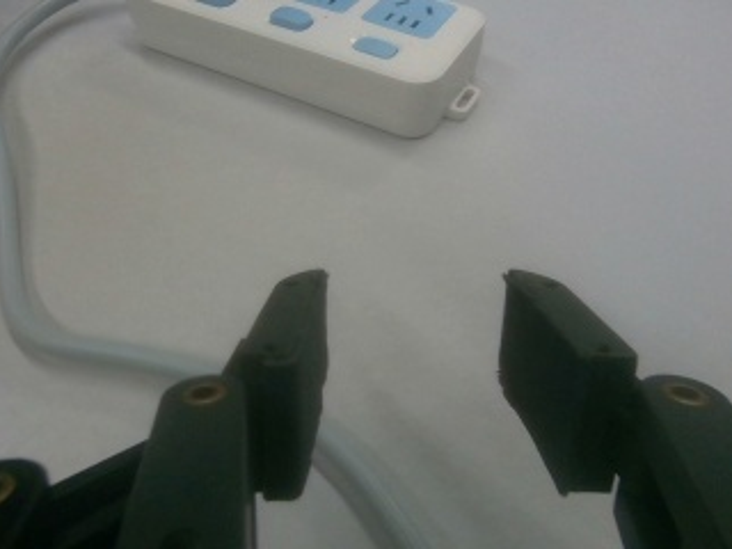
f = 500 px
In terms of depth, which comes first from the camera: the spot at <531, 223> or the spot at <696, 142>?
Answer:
The spot at <531, 223>
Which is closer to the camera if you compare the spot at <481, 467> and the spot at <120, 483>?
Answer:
The spot at <120, 483>
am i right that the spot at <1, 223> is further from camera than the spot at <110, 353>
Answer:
Yes
